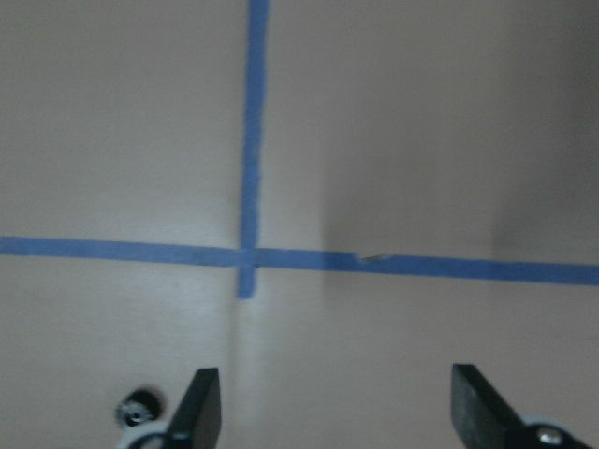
Estimate depth: pixel [440, 36]. Roughly is fine. 8 inches
Estimate depth: pixel [261, 164]. Roughly is fine. 8 inches
Estimate depth: pixel [584, 46]. Roughly is fine. 7 inches
Estimate depth: pixel [583, 125]. Roughly is fine. 8 inches
Estimate depth: pixel [447, 200]. Roughly is fine. 8 inches
Estimate depth: pixel [226, 324]. Roughly is fine. 9 inches
Not the pixel distance, the real one: how far is pixel [447, 200] from pixel [440, 36]? Roughly is fine. 3 inches
